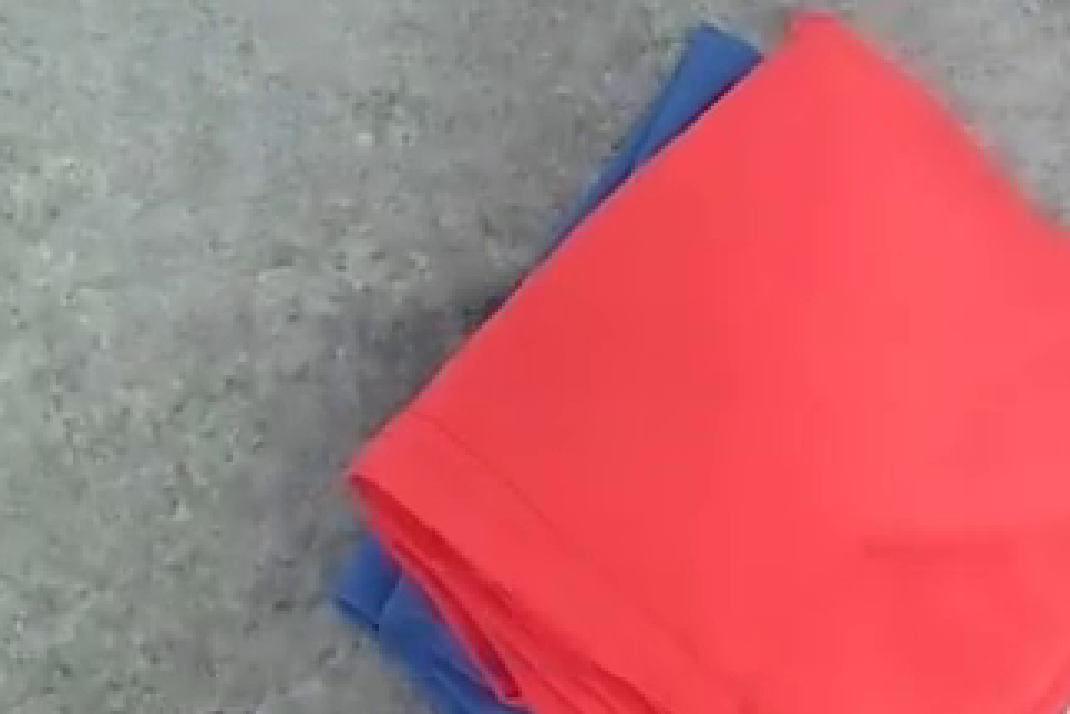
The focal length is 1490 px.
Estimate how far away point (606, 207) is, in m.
0.316
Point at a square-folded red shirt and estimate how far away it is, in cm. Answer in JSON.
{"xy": [795, 493], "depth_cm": 30.9}
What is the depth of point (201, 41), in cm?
33.8
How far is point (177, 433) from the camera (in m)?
0.324
